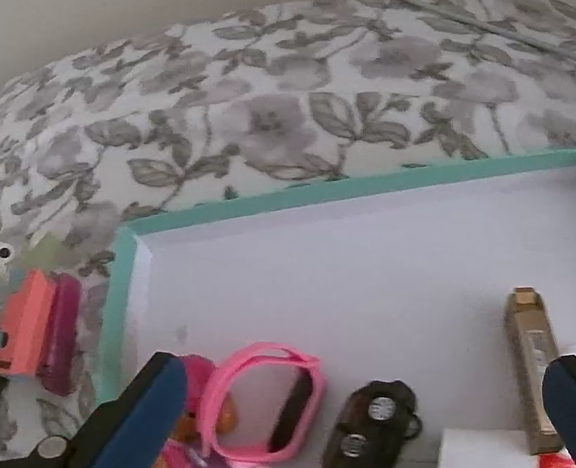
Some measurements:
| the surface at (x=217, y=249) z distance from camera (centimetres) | 26 |
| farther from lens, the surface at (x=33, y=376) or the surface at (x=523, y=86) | surface at (x=523, y=86) |
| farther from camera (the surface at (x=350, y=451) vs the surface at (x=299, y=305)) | surface at (x=299, y=305) |
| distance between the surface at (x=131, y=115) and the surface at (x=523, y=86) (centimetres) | 32 |
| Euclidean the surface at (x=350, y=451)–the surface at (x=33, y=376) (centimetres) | 19 |
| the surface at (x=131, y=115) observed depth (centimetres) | 34 |
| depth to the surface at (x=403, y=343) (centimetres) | 20 |
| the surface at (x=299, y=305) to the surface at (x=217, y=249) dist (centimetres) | 6 |
